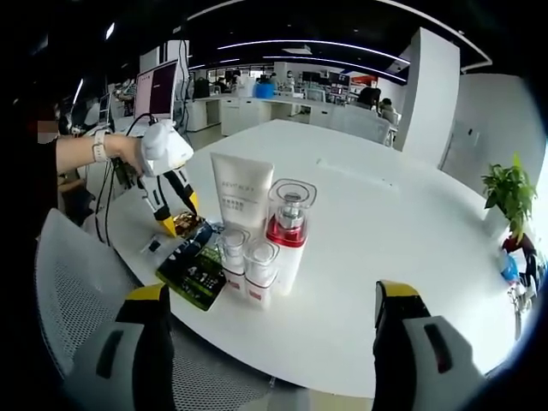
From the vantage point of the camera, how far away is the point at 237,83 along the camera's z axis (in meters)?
2.506

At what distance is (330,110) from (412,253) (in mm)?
2232

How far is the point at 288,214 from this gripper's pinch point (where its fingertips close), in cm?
5.2

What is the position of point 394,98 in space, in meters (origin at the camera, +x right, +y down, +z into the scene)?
(3.566, -3.142, 3.727)

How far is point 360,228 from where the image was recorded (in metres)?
0.347

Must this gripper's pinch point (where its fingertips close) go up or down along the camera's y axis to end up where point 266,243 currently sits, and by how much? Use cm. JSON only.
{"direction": "up", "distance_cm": 2.1}

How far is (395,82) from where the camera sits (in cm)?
351.3

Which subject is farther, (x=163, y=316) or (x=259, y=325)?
(x=259, y=325)

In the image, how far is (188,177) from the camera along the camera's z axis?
1.564 ft

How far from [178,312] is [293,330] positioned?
15.7 centimetres

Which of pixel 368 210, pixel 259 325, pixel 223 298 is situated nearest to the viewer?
pixel 259 325

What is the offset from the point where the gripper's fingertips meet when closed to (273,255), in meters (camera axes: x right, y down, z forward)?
(-0.011, -0.012, 0.023)

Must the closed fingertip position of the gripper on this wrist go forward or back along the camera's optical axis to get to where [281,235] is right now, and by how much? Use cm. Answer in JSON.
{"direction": "forward", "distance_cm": 3.0}

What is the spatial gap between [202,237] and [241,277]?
0.531 feet

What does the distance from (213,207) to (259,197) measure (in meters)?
0.252

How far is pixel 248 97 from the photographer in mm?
2551

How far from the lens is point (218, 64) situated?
14.196 feet

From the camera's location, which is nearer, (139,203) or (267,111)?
(139,203)

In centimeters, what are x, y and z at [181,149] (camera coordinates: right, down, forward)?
(-13.2, -8.0, 22.9)

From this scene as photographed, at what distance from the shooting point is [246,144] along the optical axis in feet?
2.290

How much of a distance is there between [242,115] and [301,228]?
9.727 ft

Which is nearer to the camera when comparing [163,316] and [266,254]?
[163,316]

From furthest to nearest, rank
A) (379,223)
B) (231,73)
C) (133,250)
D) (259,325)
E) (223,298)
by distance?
(231,73)
(379,223)
(133,250)
(223,298)
(259,325)

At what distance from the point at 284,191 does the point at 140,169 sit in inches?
9.05

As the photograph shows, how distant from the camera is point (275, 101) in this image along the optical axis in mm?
2311

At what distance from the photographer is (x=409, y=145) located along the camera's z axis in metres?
1.888

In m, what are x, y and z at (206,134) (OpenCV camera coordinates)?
(-1.258, -1.333, 3.105)
